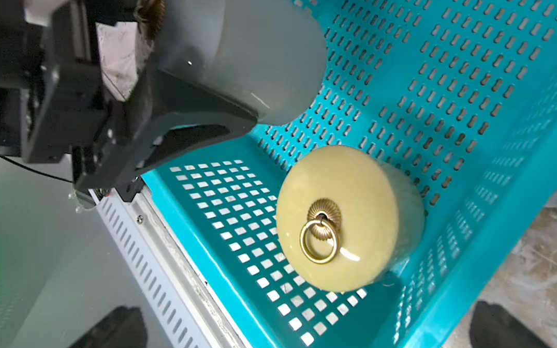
**Question:** I'd like the distance from the camera to pixel (193, 323).
**Answer:** 38.5 centimetres

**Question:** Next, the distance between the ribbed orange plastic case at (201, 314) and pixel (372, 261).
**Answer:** no ribbed orange plastic case in view

**Question:** How far into the scene is pixel (313, 178), counting from the camera?
**Answer:** 21.1 centimetres

**Question:** Estimate the camera's range to the pale yellow tea canister at (347, 218).
**Answer:** 19.8 centimetres

**Question:** Locate a grey-green tea canister and estimate the distance from the camera (centimetres).
**Answer:** (250, 42), 16.3 centimetres

